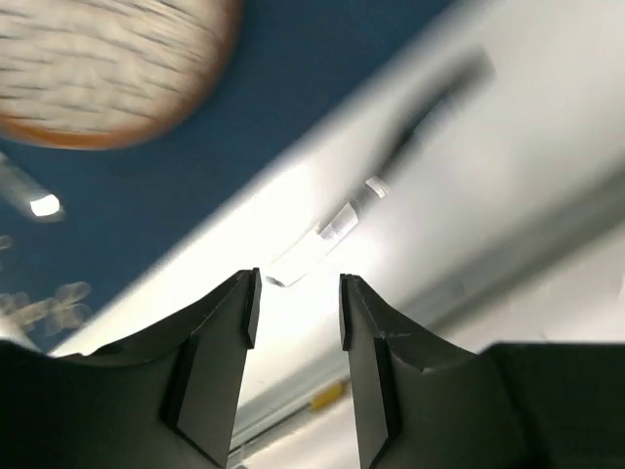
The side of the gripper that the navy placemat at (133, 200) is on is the left.
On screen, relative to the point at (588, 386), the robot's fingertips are higher.
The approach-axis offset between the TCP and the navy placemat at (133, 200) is 12 centimeters.
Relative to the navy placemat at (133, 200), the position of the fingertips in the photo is lower.
